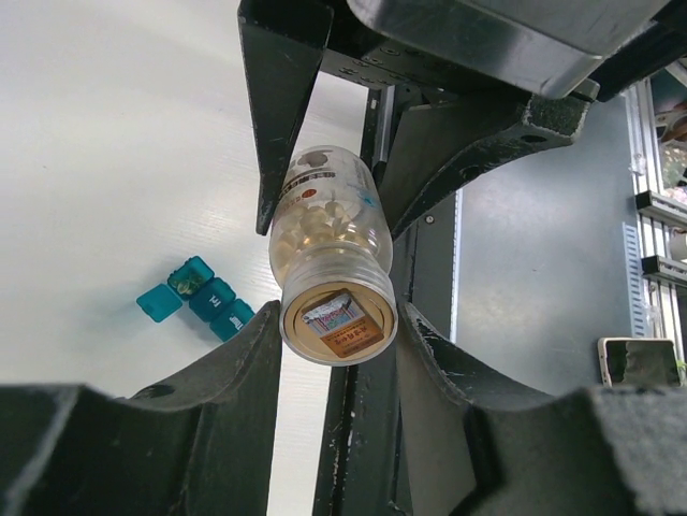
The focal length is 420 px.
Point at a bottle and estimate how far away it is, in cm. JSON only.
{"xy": [330, 239], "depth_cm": 15.6}
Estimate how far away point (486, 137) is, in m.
0.134
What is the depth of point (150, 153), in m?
0.433
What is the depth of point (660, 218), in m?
0.741
